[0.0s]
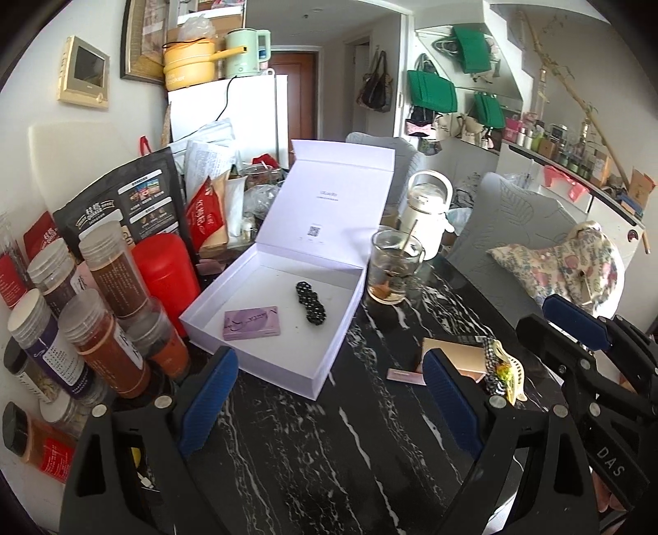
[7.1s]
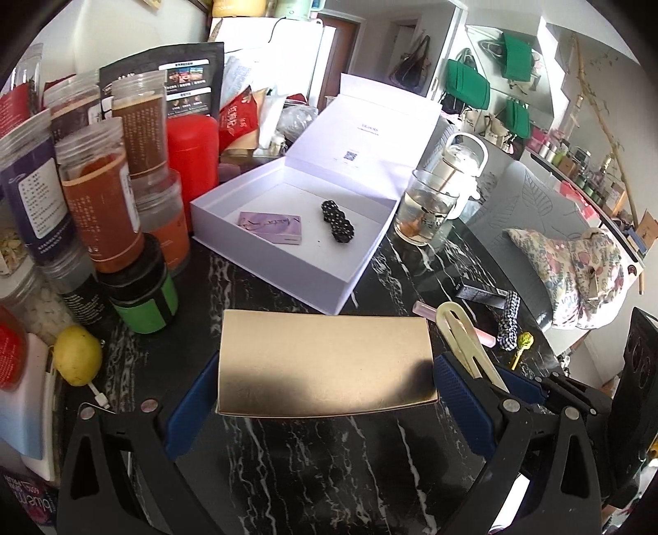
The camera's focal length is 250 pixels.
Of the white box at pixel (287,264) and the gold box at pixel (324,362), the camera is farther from the white box.
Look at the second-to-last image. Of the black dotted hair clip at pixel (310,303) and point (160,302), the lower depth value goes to point (160,302).
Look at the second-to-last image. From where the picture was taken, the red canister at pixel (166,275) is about 295 millimeters away.
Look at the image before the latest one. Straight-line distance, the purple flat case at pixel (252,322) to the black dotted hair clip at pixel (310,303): 99 millimeters.
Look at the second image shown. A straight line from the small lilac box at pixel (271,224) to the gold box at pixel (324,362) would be 268 millimeters long.
